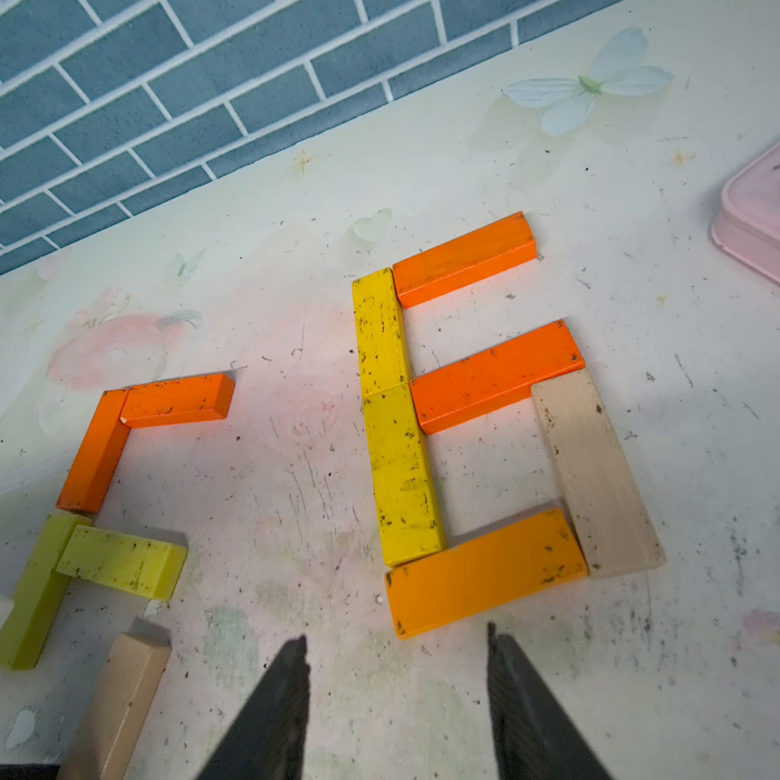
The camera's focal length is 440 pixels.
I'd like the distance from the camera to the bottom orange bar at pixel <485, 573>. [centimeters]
19.4
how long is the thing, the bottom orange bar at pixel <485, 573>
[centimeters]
8.7
